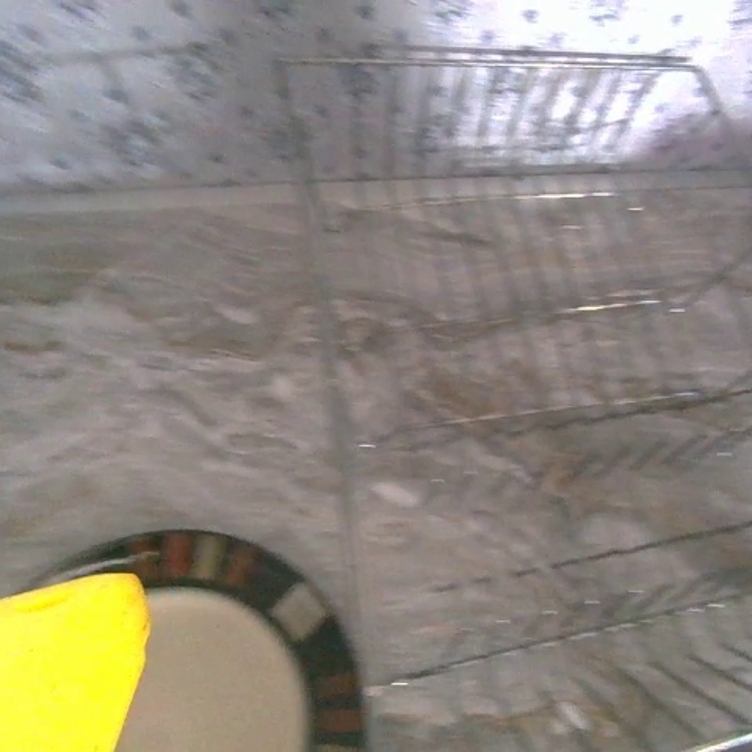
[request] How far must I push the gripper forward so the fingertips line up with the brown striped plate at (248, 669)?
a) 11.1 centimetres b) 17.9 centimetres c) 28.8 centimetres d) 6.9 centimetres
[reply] b)
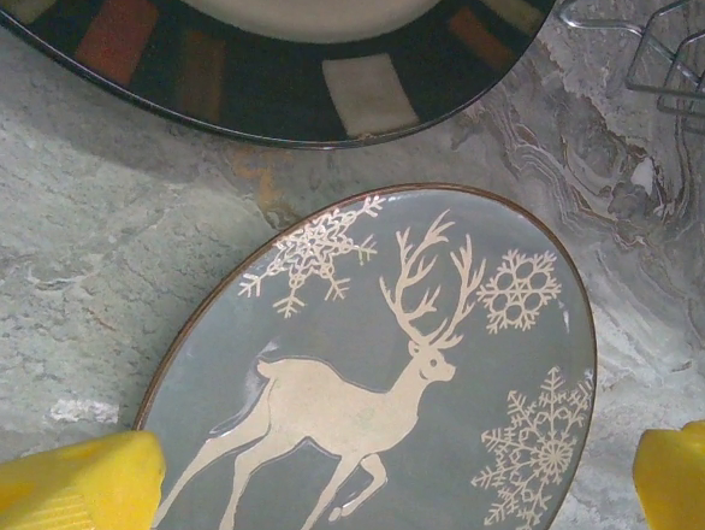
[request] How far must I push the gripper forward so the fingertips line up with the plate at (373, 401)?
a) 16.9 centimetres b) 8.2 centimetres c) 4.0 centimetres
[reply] b)
